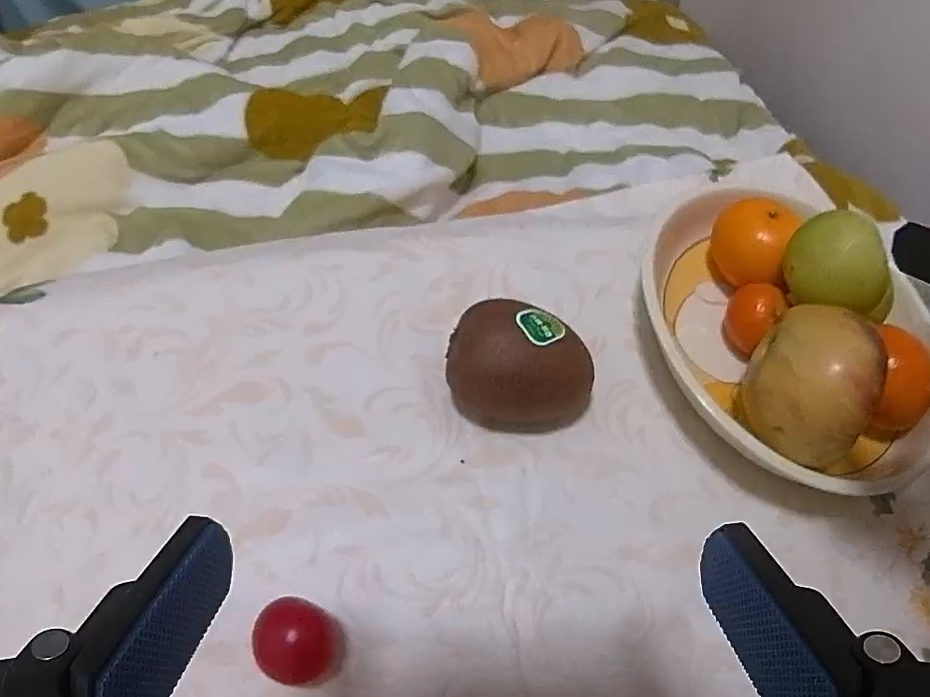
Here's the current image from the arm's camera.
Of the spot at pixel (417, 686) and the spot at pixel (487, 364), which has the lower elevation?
the spot at pixel (417, 686)
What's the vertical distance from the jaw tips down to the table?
0.098 m
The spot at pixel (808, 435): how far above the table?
0.051 m
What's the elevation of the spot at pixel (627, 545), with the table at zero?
0.000 m
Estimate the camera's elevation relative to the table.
0.226 m
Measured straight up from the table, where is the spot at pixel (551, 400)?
0.023 m
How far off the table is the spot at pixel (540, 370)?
0.034 m
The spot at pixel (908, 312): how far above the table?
0.028 m
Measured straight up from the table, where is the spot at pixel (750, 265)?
0.037 m
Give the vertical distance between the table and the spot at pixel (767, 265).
0.041 m
